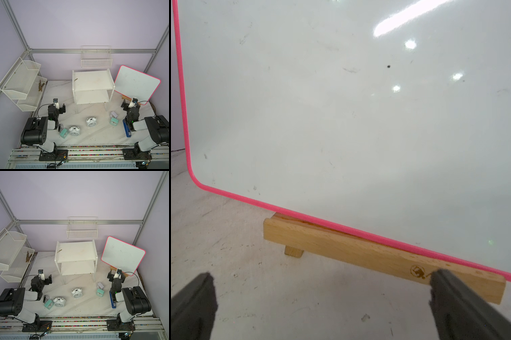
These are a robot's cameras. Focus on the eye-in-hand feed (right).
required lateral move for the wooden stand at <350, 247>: Right.
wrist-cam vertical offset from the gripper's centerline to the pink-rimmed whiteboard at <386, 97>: Up 0.048 m.
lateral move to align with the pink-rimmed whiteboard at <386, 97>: Right 0.047 m.
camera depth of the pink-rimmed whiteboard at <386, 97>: 0.168 m.
